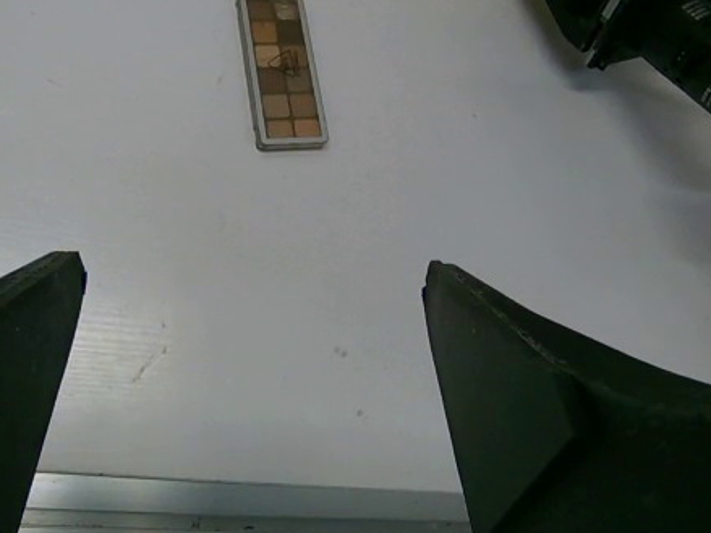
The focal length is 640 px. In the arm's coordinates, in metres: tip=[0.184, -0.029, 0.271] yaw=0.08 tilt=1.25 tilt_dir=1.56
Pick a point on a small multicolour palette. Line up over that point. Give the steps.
Small multicolour palette: at (272, 25)
Spot straight below the gripper: (158, 375)
Error right in the picture: about 0.068 m
Error up in the picture: about 0.260 m
Picture right, in the arm's axes = (cos(yaw), sin(yaw)) = (cos(0.08), sin(0.08)) = (0.997, 0.080)
Picture up, in the arm's axes = (-sin(yaw), cos(yaw)) = (-0.080, 0.997)
Move = error right * picture right + error up * picture up = 0.068 * (0.997, 0.080) + 0.260 * (-0.080, 0.997) = (0.047, 0.265) m
Target = tip + move = (0.184, -0.029) + (0.047, 0.265) = (0.231, 0.236) m
Length of the move = sqrt(0.047^2 + 0.265^2) = 0.269 m
Lined up to begin with (within 0.02 m)? 0.269 >= 0.02, so no
